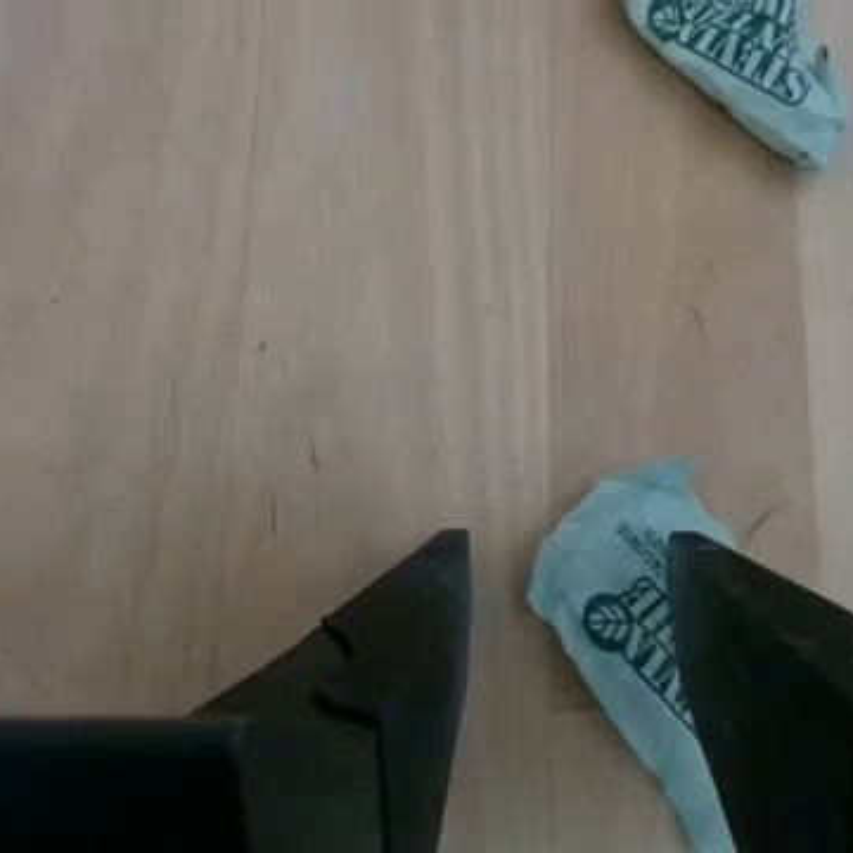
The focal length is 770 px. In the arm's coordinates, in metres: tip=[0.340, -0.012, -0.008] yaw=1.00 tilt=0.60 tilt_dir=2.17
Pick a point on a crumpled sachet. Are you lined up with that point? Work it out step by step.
Crumpled sachet: at (624, 621)
Going straight down, the gripper lands at: (554, 559)
Gap right in the image: about 0.010 m
Gap up in the image: about -0.009 m
Image right, in the arm's axes = (cos(yaw), sin(yaw)) = (cos(1.00), sin(1.00)) = (0.540, 0.841)
Image up, in the arm's axes = (-sin(yaw), cos(yaw)) = (-0.841, 0.540)
Move = gap right * image right + gap up * image up = 0.010 * (0.540, 0.841) + (-0.009) * (-0.841, 0.540) = (0.013, 0.004) m
Target = tip + move = (0.340, -0.012) + (0.013, 0.004) = (0.353, -0.008) m
Length of the move = sqrt(0.013^2 + 0.004^2) = 0.014 m
Lined up (within 0.02 m)? 0.014 < 0.02, so yes
